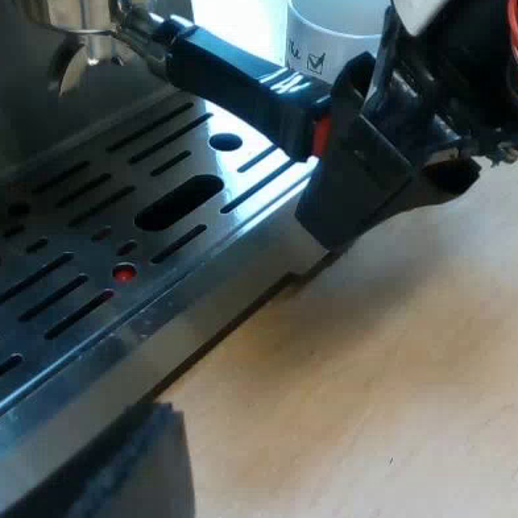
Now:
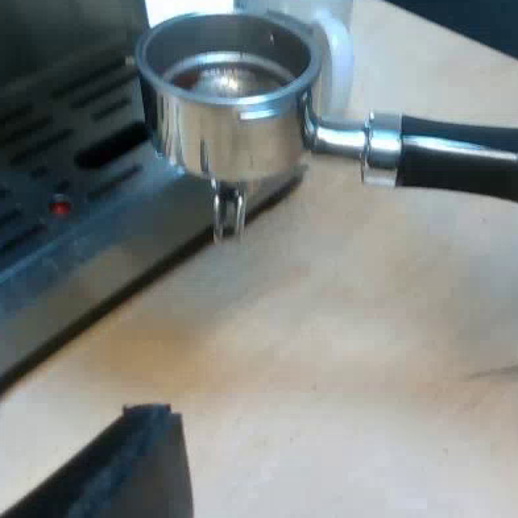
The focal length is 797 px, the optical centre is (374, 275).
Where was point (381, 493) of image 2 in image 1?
out of view
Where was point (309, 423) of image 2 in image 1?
[388, 501]
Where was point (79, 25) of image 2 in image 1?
[134, 76]
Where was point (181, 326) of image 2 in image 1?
[247, 393]
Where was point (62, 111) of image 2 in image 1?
[120, 167]
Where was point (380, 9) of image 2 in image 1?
hidden
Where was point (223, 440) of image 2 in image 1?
out of view
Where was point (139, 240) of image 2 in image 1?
[205, 306]
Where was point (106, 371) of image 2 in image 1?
hidden
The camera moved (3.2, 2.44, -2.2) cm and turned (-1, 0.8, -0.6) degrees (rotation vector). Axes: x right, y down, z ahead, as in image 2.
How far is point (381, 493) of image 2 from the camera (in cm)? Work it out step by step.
In image 1: out of view, so can't triangulate
Depth ~ 36.8 cm
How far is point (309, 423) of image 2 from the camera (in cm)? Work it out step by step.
In image 1: (388, 501)
Lens distortion: small
With the camera's turn undone = (388, 501) rotated by (1, -0.8, 0.6) degrees = (375, 486)
Parallax in x = 375 - 309 = 66 px
Pixels from centre = 375 - 374 = 1 px
Depth = (focal length * move right - pixels from centre * move ahead) / parallax = (797 * 3.2 - 1 * (-2.2)) / 66 = (2550.4 - (-2.2)) / 66 = 2552.6 / 66 = 38.7 cm
